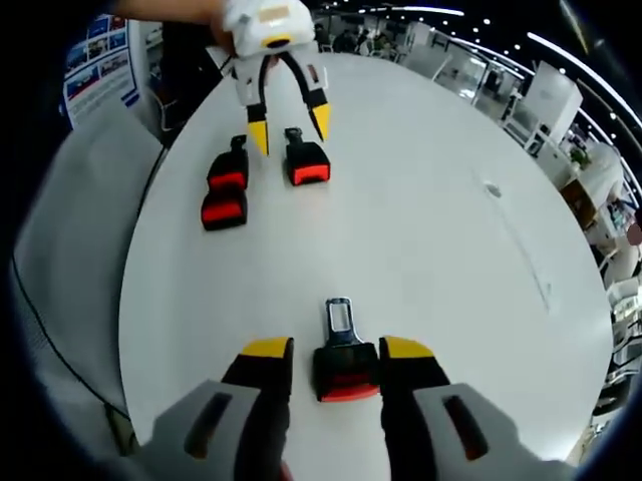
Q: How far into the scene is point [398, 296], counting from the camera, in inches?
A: 7.5 in
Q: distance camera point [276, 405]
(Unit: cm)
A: 6.2 cm
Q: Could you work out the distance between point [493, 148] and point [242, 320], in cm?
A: 70.5 cm
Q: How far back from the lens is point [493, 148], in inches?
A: 16.9 in
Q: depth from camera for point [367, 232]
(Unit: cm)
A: 22.6 cm
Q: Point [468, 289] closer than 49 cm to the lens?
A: Yes
